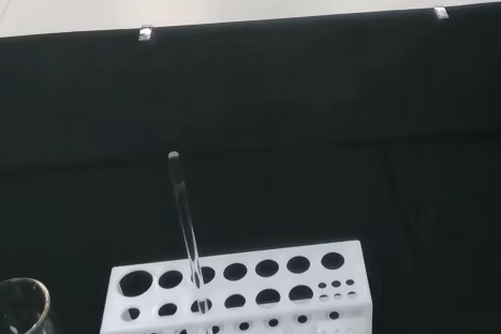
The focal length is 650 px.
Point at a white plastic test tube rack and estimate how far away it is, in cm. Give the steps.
Location: (285, 304)
Opposite edges: (106, 301), (370, 301)
Apparent span = 370 - 106 = 264 px
Real span ≈ 22.6 cm
Depth = focal length * real span / apparent span = 650 * 22.6 / 264 = 55.6 cm
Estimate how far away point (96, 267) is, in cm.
70.5
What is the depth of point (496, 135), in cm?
87.6
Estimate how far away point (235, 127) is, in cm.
89.3
